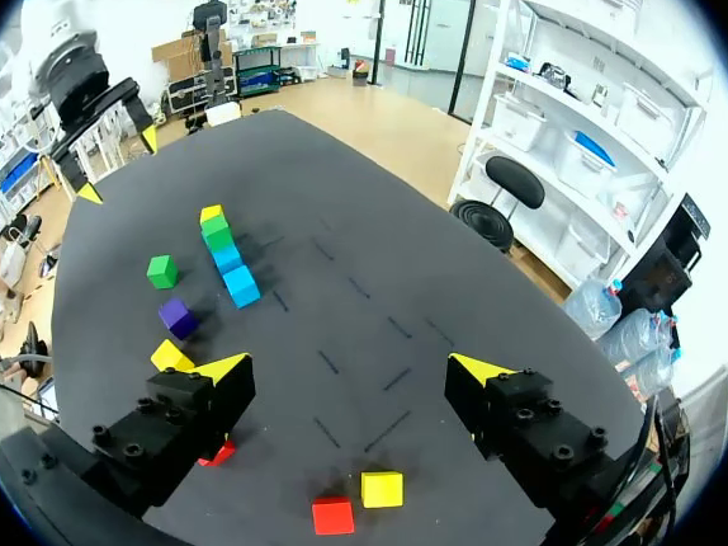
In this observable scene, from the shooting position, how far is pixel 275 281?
309 millimetres

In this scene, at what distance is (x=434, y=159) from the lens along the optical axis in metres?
2.055

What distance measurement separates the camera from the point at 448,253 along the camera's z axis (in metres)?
0.367

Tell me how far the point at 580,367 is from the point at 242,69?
436.2 cm

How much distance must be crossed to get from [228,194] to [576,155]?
132.5 centimetres

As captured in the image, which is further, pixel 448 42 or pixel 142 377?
pixel 448 42

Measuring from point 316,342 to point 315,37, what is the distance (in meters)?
4.934

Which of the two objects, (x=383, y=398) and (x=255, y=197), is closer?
(x=383, y=398)

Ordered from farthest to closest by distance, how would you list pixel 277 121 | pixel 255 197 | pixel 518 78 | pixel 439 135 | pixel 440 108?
pixel 440 108, pixel 439 135, pixel 518 78, pixel 277 121, pixel 255 197

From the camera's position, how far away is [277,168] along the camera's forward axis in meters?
0.460

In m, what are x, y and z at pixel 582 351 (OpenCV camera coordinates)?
(0.317, 0.116, 0.280)

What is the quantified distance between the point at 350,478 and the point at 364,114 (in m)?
3.019

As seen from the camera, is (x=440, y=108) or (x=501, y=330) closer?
(x=501, y=330)

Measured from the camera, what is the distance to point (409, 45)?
2.717 metres

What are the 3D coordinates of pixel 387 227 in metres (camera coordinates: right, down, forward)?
(0.034, -0.065, 0.385)

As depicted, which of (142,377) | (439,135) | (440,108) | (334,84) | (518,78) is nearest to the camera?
(142,377)

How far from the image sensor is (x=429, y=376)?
256 mm

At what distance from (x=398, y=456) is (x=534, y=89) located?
1867 millimetres

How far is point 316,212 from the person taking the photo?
391mm

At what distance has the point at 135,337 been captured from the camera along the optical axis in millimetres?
231

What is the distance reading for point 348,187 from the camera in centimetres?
43.8

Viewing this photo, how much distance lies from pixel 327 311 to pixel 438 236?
0.200 metres

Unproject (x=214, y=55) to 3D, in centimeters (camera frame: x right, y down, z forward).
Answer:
(-128.0, -186.4, 145.3)
